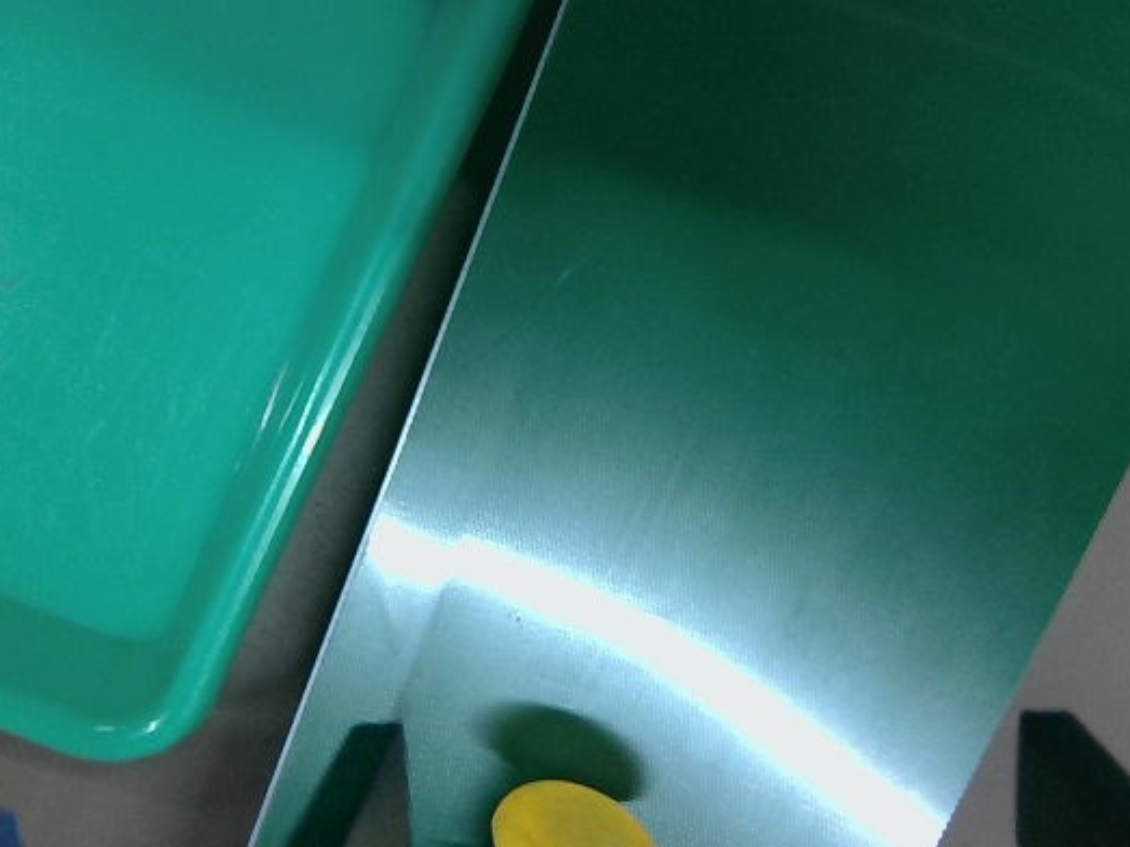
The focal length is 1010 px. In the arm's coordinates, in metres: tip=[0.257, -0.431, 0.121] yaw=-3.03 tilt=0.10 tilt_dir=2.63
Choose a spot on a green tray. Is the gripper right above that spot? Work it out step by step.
Green tray: at (217, 74)
Going straight down, the gripper lands at: (663, 595)
Error right in the image ≈ -0.102 m
Error up in the image ≈ 0.119 m
Image right, in the arm's axes = (cos(yaw), sin(yaw)) = (cos(-3.03), sin(-3.03)) = (-0.994, -0.111)
Image up, in the arm's axes = (-sin(yaw), cos(yaw)) = (0.111, -0.994)
Move = error right * image right + error up * image up = -0.102 * (-0.994, -0.111) + 0.119 * (0.111, -0.994) = (0.115, -0.107) m
New position = tip + move = (0.257, -0.431) + (0.115, -0.107) = (0.372, -0.538) m
Length of the move = sqrt(0.115^2 + (-0.107)^2) = 0.157 m
Lined up (within 0.02 m)? 0.157 >= 0.02, so no
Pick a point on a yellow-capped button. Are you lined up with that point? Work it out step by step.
Yellow-capped button: at (567, 841)
Going straight down, the gripper lands at: (663, 595)
Error right in the image ≈ -0.023 m
Error up in the image ≈ -0.049 m
Image right, in the arm's axes = (cos(yaw), sin(yaw)) = (cos(-3.03), sin(-3.03)) = (-0.994, -0.111)
Image up, in the arm's axes = (-sin(yaw), cos(yaw)) = (0.111, -0.994)
Move = error right * image right + error up * image up = -0.023 * (-0.994, -0.111) + (-0.049) * (0.111, -0.994) = (0.017, 0.051) m
New position = tip + move = (0.257, -0.431) + (0.017, 0.051) = (0.274, -0.380) m
Length of the move = sqrt(0.017^2 + 0.051^2) = 0.054 m
Lined up (within 0.02 m)? 0.054 >= 0.02, so no
